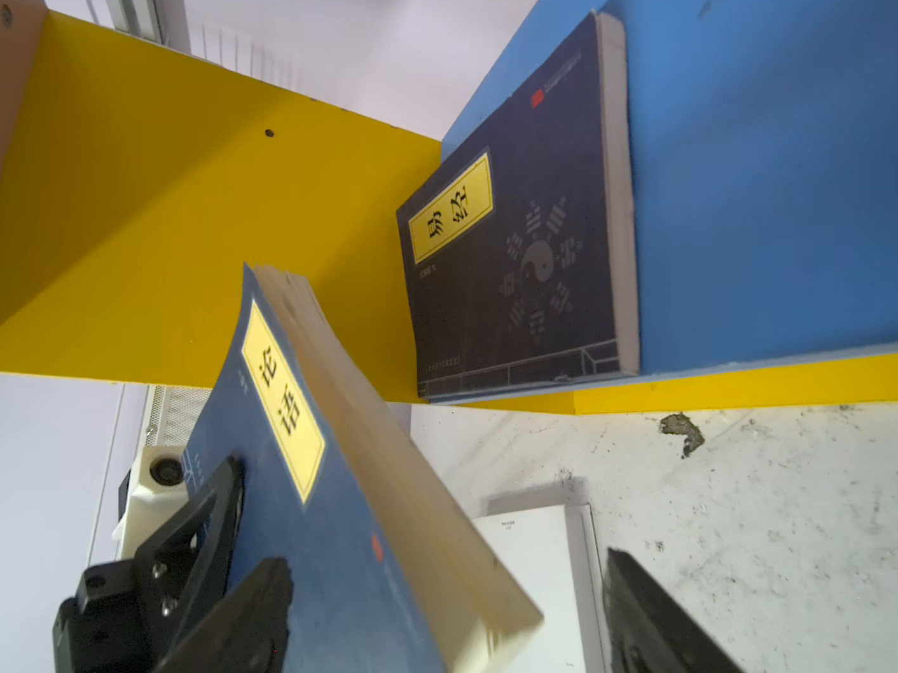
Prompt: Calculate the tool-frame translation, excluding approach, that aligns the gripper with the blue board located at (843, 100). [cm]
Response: The gripper should go 9.5 centimetres right and 8.8 centimetres up.

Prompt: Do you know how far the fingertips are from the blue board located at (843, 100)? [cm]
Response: I estimate 13.8 centimetres.

